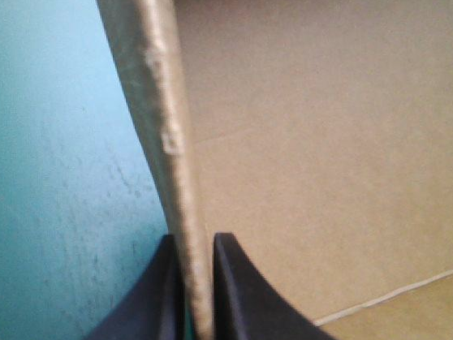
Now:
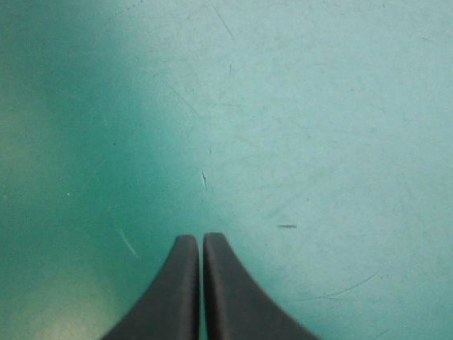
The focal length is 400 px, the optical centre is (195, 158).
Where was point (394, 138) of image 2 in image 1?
out of view
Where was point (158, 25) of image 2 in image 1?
out of view
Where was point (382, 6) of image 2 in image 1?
out of view
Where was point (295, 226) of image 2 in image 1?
out of view
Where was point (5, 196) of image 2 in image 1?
out of view
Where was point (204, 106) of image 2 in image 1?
out of view
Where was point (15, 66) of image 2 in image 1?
out of view
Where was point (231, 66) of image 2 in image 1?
out of view
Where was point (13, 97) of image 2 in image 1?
out of view
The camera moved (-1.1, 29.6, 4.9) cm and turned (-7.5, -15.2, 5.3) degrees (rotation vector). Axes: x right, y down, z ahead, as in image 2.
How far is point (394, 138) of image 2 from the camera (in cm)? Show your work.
Same point in image 1: out of view, so can't triangulate
Depth: about 22.2 cm
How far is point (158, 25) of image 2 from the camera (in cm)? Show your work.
Same point in image 1: out of view, so can't triangulate
Depth: about 25.9 cm
